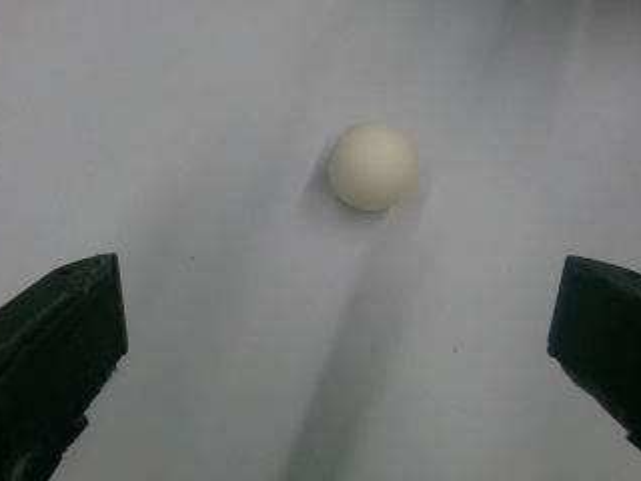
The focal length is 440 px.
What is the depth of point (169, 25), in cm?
27.9
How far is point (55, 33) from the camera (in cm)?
28.4
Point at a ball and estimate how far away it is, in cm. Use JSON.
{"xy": [373, 165], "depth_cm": 18.6}
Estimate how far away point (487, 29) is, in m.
0.257
